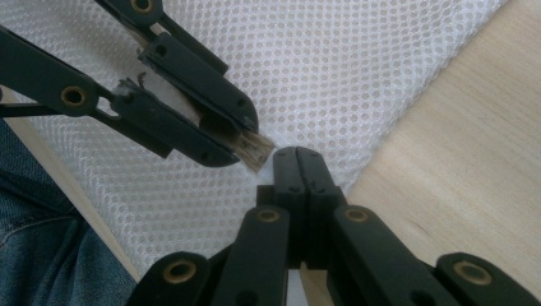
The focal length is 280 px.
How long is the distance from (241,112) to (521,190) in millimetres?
107

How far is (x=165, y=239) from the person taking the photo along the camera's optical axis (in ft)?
0.349

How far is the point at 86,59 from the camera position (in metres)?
0.130

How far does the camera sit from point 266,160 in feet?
0.354

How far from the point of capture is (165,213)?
111 mm

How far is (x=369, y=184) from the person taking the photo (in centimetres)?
11.1

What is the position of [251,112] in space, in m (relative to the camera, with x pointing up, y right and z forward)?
(0.013, -0.006, 0.092)

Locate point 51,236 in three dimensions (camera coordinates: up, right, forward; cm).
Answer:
(-6.3, -16.3, 20.5)

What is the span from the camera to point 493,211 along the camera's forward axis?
103mm

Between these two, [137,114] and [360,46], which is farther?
[360,46]

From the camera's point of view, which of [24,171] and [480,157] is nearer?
[480,157]

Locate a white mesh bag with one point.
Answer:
[332, 63]

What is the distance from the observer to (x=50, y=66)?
0.201ft

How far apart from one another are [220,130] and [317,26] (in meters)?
0.065

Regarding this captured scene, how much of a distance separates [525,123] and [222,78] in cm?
11.5

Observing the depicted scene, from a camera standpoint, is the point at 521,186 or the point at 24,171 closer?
the point at 521,186

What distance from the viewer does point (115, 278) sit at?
17.7 cm

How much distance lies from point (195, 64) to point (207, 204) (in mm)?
55
